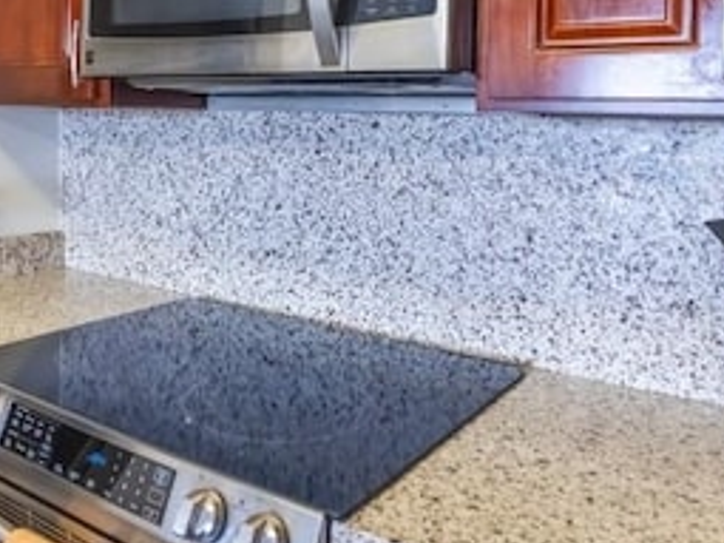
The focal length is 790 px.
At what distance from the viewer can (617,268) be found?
1351 mm

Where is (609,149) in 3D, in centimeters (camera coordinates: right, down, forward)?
(39, -21, 133)

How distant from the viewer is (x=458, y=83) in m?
1.26

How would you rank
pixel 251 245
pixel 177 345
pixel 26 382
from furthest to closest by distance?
1. pixel 251 245
2. pixel 177 345
3. pixel 26 382

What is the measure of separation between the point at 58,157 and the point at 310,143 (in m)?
0.86

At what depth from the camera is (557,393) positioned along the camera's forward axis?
133cm

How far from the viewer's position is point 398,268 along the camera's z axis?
61.7 inches

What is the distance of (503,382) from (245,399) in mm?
422

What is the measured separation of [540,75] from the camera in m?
1.06

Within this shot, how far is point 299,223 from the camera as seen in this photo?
1681mm

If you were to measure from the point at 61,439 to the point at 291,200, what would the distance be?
0.73 metres

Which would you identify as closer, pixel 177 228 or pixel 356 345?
pixel 356 345

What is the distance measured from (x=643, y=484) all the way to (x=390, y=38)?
648 mm

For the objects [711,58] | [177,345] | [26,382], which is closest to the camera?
[711,58]

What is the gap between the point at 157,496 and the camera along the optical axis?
1.02 m

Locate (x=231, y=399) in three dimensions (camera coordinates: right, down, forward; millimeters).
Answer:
(-207, 192, 1243)

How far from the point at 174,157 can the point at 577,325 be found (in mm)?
985

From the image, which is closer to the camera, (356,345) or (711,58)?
(711,58)

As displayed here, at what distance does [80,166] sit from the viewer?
2.04 m

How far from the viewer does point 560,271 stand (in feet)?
4.60

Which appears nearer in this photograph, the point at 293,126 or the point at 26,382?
the point at 26,382

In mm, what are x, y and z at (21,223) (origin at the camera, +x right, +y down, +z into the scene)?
(-905, -129, 2012)

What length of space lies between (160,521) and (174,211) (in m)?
1.00
